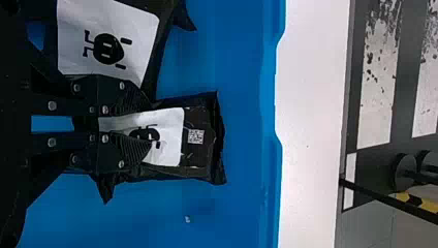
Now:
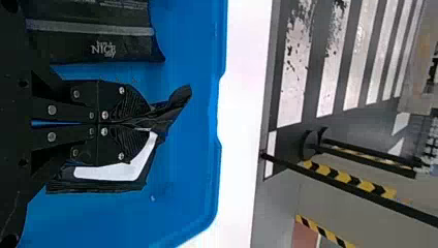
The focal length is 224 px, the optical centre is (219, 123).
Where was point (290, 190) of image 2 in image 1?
[380, 229]
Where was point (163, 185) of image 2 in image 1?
[203, 204]
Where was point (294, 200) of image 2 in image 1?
[387, 243]
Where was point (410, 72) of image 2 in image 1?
out of view
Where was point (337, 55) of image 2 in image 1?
[437, 59]
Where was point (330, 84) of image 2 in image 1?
[429, 96]
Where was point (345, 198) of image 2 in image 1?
out of view
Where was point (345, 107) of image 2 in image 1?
out of view
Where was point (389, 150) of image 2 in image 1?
out of view
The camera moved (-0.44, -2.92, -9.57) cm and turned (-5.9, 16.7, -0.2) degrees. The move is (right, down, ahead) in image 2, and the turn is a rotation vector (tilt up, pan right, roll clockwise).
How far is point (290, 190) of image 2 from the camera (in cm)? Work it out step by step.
In image 1: (380, 229)
Lens distortion: small
Without the rotation = (380, 229) rotated by (5.9, -16.7, 0.2) degrees = (292, 190)
Parallax in x = 292 − 290 = 2 px, too small to triangulate
Depth by eye ≈ 233.5 cm
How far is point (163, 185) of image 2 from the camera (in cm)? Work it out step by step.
In image 1: (203, 204)
Lens distortion: small
Without the rotation = (203, 204) rotated by (5.9, -16.7, 0.2) degrees = (135, 183)
Parallax in x = 135 − 163 = -28 px
Pixels from centre = 135 − 219 = -84 px
Depth = (focal length × move right − pixels from centre × move ahead) / parallax = (224 × (-0.44) − (-84) × (-9.57)) / (-28) = (-98.56 − 803.88) / (-28) = -902.44 / (-28) = 32.2 cm
